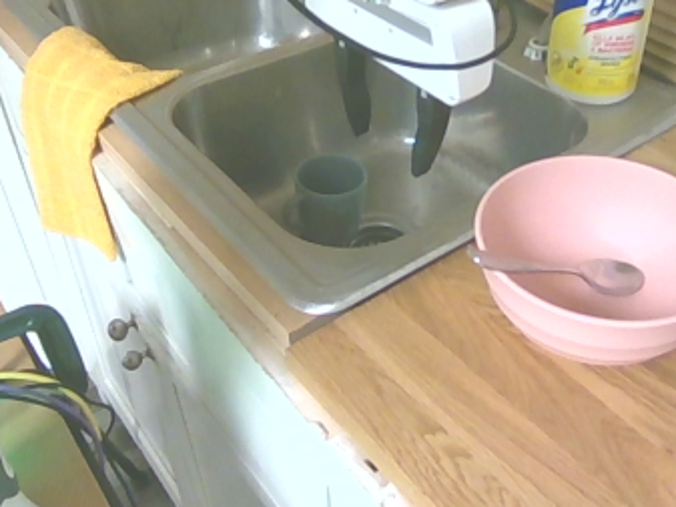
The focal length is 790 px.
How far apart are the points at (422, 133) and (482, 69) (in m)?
0.088
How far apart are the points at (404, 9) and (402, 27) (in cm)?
1.4
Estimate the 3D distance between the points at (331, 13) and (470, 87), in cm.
15.9
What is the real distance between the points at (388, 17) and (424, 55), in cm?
4.8
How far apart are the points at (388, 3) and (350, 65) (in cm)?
10.0
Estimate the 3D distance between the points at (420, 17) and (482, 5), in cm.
4.7
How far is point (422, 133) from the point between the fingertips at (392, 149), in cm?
7.3
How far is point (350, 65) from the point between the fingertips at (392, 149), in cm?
8.3
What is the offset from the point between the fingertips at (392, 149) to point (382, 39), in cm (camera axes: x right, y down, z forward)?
-0.8, -8.3, -8.6
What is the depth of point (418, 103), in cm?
62.2
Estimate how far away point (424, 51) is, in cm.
57.8
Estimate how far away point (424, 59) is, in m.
0.582
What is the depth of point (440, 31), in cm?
54.3
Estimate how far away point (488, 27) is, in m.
0.558
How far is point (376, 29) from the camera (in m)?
0.617
